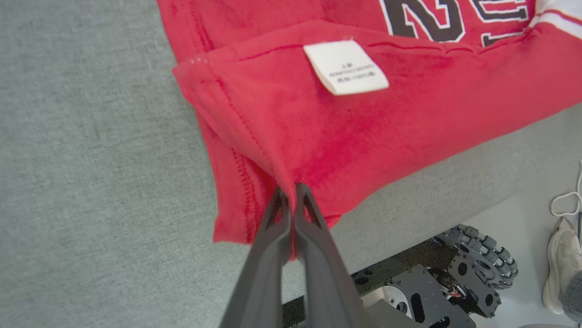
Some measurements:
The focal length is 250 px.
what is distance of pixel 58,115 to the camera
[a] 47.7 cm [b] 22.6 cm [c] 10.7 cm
[c] 10.7 cm
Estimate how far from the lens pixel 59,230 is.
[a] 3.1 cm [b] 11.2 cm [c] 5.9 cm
[b] 11.2 cm
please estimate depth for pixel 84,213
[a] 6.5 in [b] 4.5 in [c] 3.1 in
[b] 4.5 in
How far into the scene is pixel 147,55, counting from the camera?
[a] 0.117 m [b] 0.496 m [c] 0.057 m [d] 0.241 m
[a] 0.117 m
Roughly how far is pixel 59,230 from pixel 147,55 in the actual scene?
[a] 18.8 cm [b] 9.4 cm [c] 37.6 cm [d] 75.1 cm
[b] 9.4 cm
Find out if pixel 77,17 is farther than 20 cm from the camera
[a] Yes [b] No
[b] No
